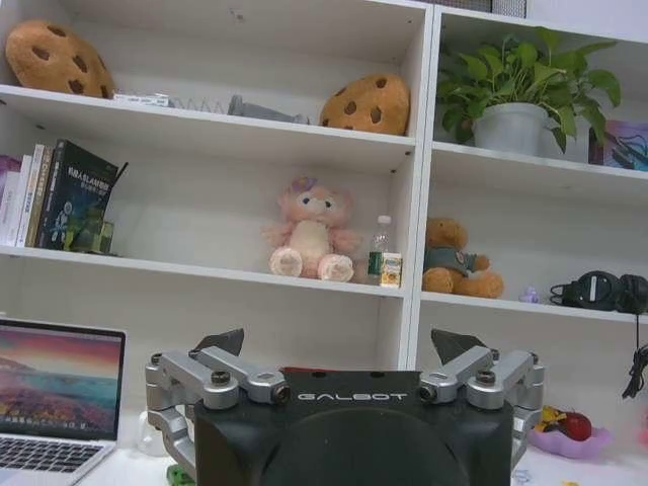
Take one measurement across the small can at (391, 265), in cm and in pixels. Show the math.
Actual size ≈ 7.6 cm
Opposite edges: (390, 286), (392, 253)
Apparent size = √((392 − 390)² + (286 − 253)²) = 33 px
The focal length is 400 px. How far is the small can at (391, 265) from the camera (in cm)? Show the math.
Distance from the camera = focal length × actual size / apparent size = 400 × 7.6 / 33 = 92.1 cm
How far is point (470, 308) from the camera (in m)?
1.108
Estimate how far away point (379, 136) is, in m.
0.901
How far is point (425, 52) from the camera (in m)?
0.937
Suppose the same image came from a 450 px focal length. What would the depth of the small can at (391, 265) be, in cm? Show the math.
Distance from the camera = focal length × actual size / apparent size = 450 × 7.6 / 33 = 103.6 cm
